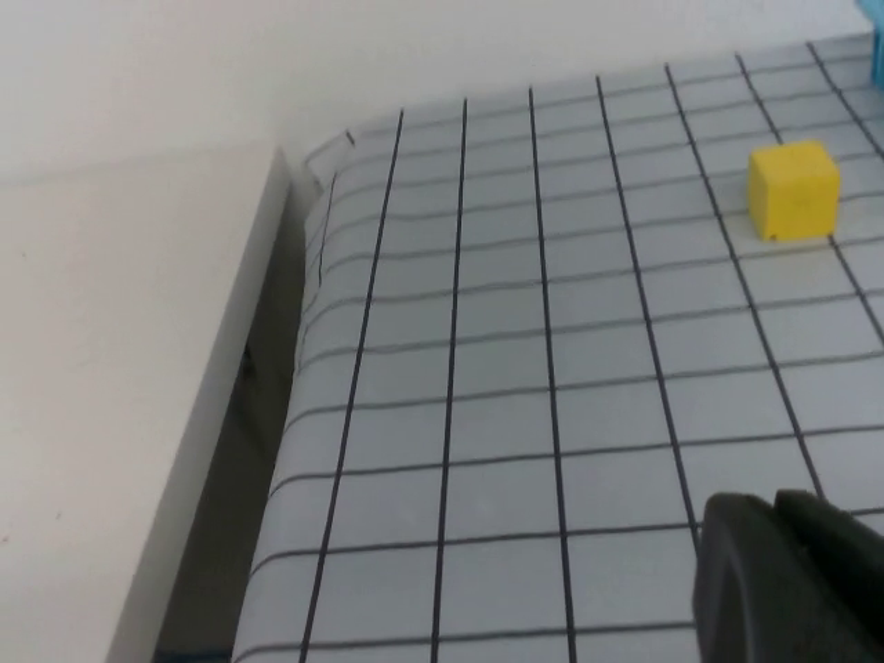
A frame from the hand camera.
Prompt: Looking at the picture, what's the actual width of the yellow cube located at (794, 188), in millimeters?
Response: approx. 47 mm

